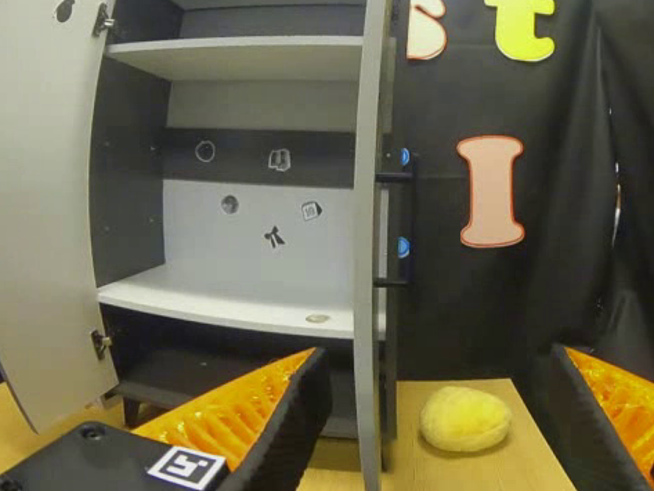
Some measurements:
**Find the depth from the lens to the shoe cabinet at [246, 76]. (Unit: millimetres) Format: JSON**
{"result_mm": 225}

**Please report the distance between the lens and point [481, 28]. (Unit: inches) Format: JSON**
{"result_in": 11.2}

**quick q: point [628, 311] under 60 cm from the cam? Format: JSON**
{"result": true}

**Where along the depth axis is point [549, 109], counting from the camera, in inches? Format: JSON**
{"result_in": 11.1}

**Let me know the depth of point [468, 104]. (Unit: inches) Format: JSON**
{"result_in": 11.5}

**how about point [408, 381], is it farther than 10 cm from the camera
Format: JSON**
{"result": true}

